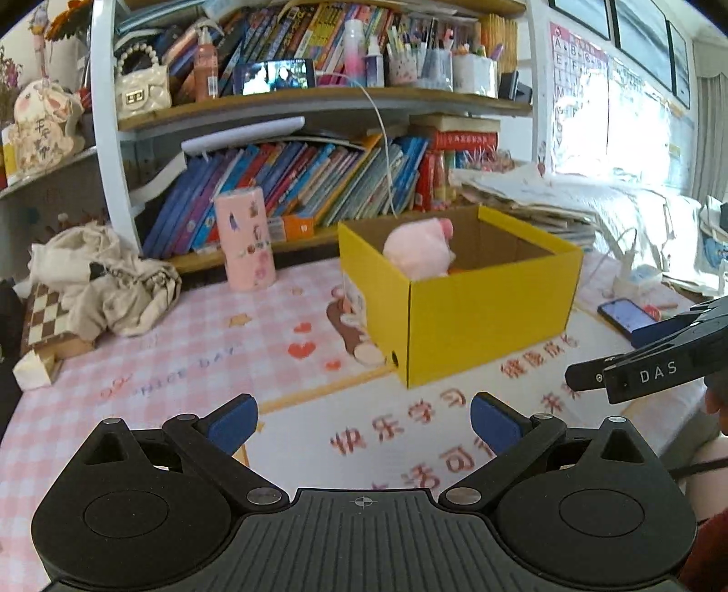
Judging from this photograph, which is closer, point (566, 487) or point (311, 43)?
point (566, 487)

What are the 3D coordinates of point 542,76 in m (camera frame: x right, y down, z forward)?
(0.451, -0.609, 0.622)

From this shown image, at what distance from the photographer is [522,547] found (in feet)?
0.141

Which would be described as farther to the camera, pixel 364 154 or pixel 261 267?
pixel 364 154

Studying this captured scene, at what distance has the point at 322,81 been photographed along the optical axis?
0.566 m

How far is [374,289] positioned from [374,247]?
131 mm

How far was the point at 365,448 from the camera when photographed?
27.9 centimetres

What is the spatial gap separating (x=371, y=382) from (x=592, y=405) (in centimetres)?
24.3

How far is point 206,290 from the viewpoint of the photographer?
1.860 ft

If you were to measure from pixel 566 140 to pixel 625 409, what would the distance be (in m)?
1.342

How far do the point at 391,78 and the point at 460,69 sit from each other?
154 millimetres

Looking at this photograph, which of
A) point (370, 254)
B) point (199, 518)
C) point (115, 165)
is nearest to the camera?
point (199, 518)

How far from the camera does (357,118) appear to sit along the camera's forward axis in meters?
0.732

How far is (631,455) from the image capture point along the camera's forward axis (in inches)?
2.53

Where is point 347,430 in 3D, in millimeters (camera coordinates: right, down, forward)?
(-16, 105, 297)

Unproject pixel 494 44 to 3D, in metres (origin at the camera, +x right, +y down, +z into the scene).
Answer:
(0.324, -0.679, 0.607)

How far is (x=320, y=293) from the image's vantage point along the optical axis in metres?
0.532

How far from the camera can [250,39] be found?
1.547 feet

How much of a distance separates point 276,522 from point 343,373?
1.042 feet

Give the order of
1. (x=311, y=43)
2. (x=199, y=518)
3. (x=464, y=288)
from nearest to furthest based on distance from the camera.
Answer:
(x=199, y=518) → (x=464, y=288) → (x=311, y=43)

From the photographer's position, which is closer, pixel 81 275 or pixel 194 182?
pixel 81 275

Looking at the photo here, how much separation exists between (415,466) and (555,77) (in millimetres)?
1482

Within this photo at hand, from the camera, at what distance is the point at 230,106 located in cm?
49.8
